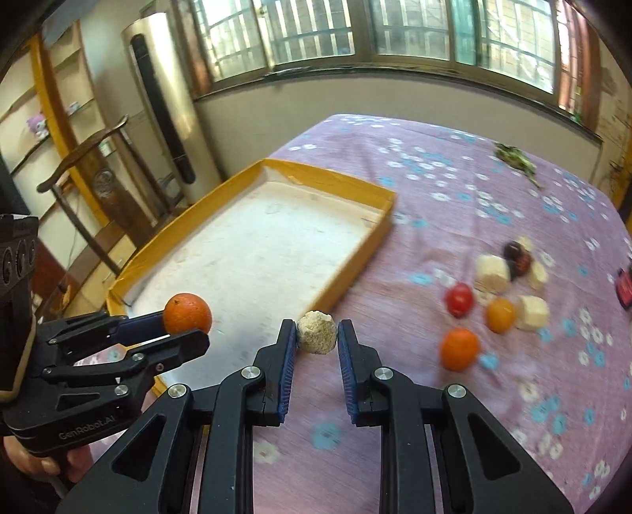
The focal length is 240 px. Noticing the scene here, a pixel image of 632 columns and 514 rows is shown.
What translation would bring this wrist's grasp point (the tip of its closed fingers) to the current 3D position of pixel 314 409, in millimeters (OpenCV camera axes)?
(-1, 78, 38)

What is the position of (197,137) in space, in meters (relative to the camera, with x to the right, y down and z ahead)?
(-0.880, -0.954, 1.502)

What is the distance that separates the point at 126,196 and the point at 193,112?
3.767ft

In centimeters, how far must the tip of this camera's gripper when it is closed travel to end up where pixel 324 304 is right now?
7.1

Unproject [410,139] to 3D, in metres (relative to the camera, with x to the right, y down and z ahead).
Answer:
(0.209, -0.268, 0.446)

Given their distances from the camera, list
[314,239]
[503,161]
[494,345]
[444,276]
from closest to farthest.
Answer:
[494,345] → [444,276] → [314,239] → [503,161]

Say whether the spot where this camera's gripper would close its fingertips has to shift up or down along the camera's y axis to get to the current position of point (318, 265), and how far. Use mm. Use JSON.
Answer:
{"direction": "up", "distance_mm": 35}

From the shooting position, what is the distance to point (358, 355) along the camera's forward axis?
0.295ft

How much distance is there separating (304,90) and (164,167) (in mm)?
1308

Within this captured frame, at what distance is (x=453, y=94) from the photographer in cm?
80.3

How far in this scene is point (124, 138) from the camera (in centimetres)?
63.4

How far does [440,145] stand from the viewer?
42.6 cm

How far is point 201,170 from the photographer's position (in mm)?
1669

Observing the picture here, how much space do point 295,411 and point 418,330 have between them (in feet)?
0.41

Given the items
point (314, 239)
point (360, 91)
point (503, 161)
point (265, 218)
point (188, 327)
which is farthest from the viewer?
point (360, 91)

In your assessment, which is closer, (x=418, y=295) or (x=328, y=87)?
(x=418, y=295)

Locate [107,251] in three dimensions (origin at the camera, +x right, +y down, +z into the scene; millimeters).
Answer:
(-1311, -80, 1129)

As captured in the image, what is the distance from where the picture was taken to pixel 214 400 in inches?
2.61

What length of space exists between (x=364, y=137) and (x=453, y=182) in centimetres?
21.4

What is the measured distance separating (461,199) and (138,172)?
6.737 ft

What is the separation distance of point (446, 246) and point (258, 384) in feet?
0.83

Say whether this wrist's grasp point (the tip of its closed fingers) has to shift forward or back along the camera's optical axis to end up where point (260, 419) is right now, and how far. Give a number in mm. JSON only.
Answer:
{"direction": "back", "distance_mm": 65}

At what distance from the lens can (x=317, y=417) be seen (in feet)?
0.53

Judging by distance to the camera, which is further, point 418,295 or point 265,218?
point 265,218

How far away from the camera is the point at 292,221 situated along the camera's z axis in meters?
0.31

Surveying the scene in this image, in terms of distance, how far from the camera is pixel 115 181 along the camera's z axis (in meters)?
0.65

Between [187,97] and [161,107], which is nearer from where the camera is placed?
[161,107]
